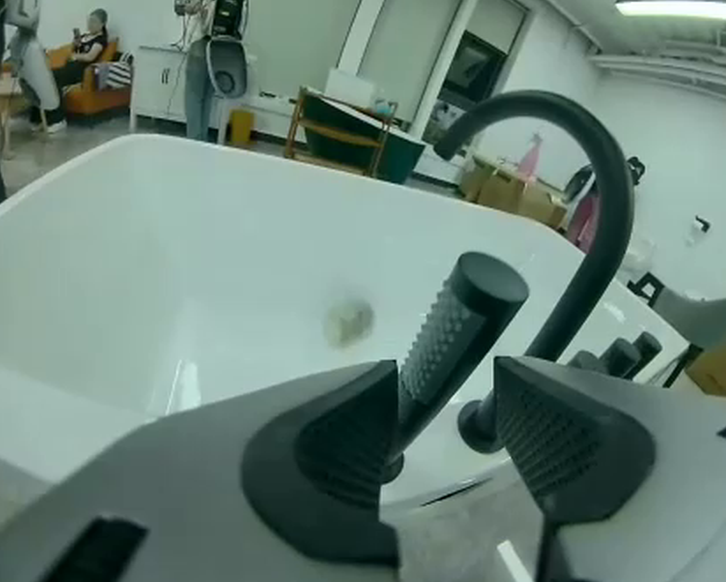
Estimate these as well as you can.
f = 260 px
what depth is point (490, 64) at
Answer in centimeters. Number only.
211.0
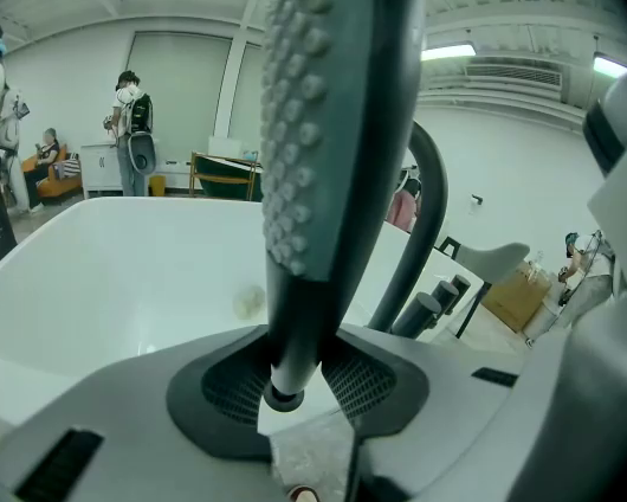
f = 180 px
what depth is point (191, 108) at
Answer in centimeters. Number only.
171.2
